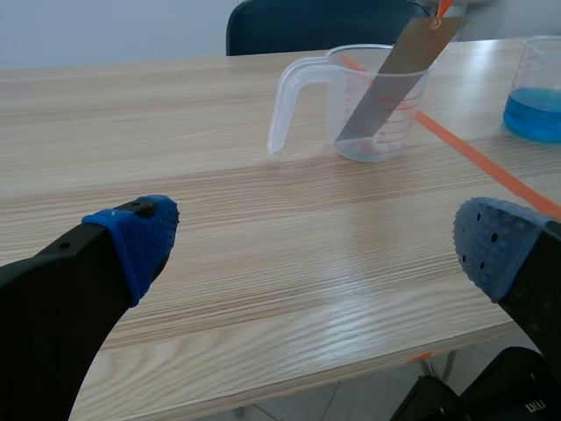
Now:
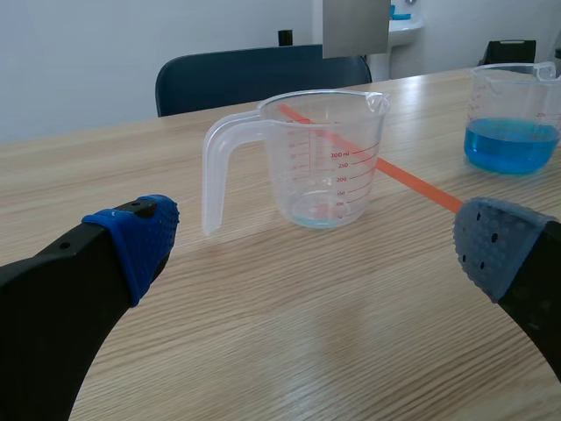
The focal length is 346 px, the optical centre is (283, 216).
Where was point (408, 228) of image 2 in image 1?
[433, 171]
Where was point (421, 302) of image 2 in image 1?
[428, 220]
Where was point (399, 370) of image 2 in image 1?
[400, 256]
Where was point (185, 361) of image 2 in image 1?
[253, 230]
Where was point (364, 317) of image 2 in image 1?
[383, 223]
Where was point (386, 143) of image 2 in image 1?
[433, 101]
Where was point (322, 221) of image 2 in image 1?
[363, 155]
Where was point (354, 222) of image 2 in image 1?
[389, 161]
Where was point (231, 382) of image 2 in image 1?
[284, 245]
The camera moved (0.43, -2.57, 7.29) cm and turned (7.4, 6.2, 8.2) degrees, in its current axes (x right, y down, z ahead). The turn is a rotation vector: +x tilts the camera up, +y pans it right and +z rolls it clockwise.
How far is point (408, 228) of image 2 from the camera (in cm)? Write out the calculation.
Match in image 1: (433, 171)
Lens distortion: small
With the camera's turn undone = (433, 171) rotated by (-7.4, -6.2, -8.2) degrees = (385, 199)
Shift in y = 199 - 228 = -29 px
Pixels from centre = 199 - 216 = -17 px
Depth = (focal length × move down - pixels from centre × move ahead) / shift = (346 × (-2.57) - (-17) × 7.29) / (-29) = (-889.22 - (-123.93)) / (-29) = -765.29 / (-29) = 26.4 cm
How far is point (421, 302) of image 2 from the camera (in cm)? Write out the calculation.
Match in image 1: (428, 220)
Lens distortion: small
With the camera's turn undone = (428, 220) rotated by (-7.4, -6.2, -8.2) degrees = (389, 246)
Shift in y = 246 - 302 = -56 px
Pixels from centre = 246 - 216 = 30 px
Depth = (focal length × move down - pixels from centre × move ahead) / shift = (346 × (-2.57) - 30 × 7.29) / (-56) = (-889.22 - 218.7) / (-56) = -1107.92 / (-56) = 19.8 cm
